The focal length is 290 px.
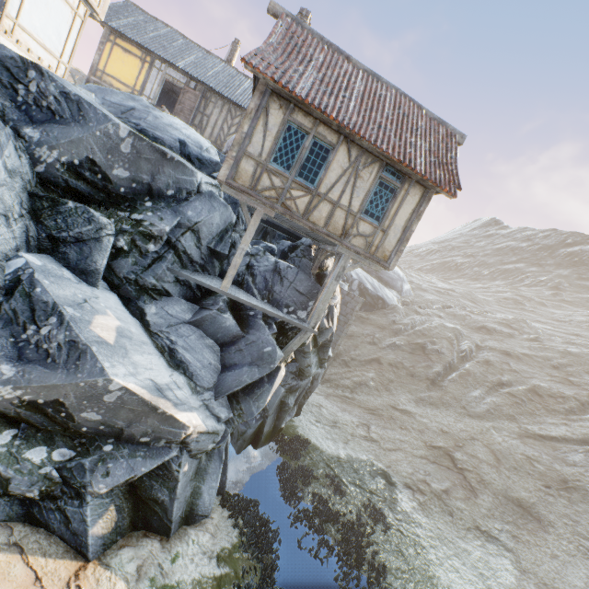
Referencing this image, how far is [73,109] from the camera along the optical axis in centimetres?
649

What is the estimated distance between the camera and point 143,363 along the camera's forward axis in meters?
7.20

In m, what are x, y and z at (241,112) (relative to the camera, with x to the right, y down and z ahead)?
(-3.44, -11.81, 19.14)

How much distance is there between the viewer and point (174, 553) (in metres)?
7.44

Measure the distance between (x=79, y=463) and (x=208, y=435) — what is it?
305cm

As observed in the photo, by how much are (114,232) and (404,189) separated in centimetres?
867

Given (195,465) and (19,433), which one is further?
(195,465)

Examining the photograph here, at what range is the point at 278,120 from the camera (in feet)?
28.2

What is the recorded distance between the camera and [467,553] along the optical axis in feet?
40.3

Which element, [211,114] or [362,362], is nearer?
[211,114]

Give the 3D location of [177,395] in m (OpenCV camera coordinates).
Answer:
(-3.08, 2.64, 7.72)

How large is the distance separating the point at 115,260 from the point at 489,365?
3227 centimetres

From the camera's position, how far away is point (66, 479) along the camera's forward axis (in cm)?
631

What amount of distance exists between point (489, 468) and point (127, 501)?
1909 centimetres

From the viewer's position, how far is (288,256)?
1370 cm

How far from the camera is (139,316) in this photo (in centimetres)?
858

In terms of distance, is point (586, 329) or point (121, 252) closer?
point (121, 252)

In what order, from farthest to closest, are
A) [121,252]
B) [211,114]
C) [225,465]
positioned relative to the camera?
1. [211,114]
2. [225,465]
3. [121,252]

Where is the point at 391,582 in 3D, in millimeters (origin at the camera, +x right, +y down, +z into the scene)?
(3354, 9933, 10172)

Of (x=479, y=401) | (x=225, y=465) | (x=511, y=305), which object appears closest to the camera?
(x=225, y=465)

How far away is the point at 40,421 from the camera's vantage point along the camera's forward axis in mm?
6172

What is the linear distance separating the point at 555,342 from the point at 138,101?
46611 mm

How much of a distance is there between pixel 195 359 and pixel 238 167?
5.93m
